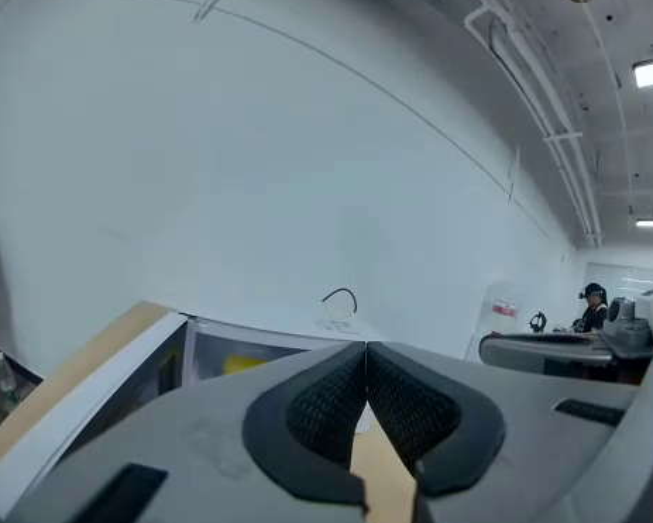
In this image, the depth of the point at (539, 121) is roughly 38.7 in.
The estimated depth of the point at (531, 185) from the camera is 59.5 in.
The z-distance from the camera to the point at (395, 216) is 40.5 in.
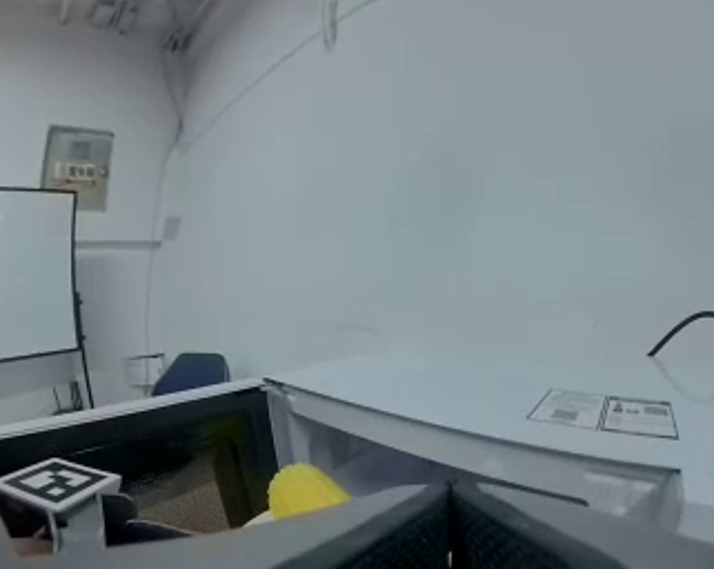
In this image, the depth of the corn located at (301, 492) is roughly 8.6 in.
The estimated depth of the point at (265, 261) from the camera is 53.9 in.
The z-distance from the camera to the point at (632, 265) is 19.2 in.
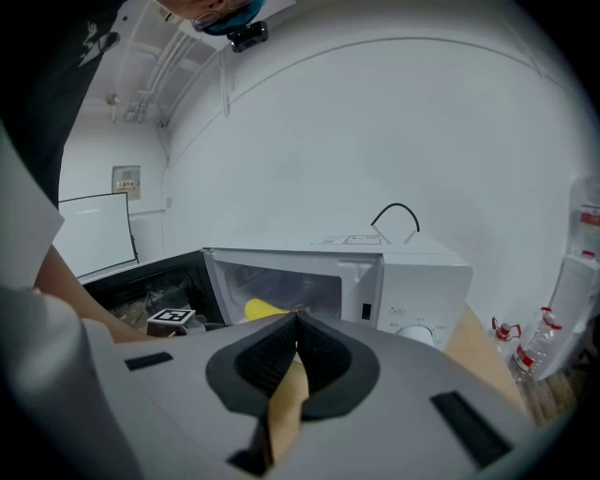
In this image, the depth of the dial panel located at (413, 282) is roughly 3.6 in.
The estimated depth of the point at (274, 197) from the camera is 31.7 in.
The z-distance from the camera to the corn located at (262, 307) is 10.5 in.
